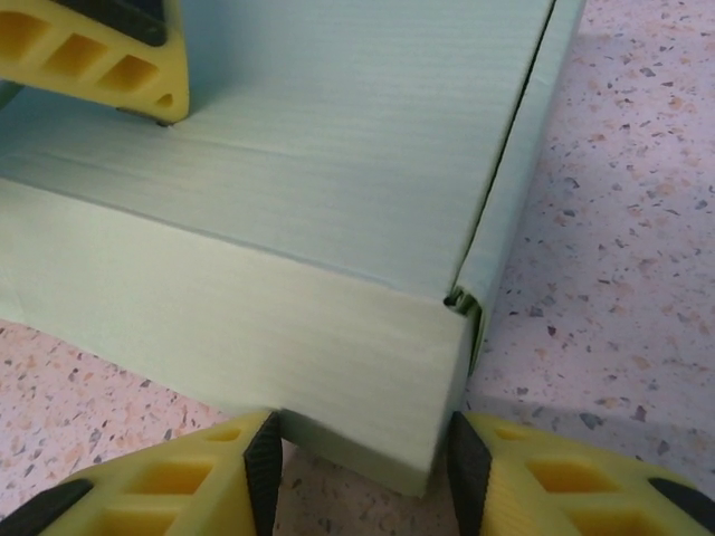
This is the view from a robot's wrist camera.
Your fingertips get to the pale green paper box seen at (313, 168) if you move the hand 1.1cm left, 5.2cm up and 1.9cm forward.
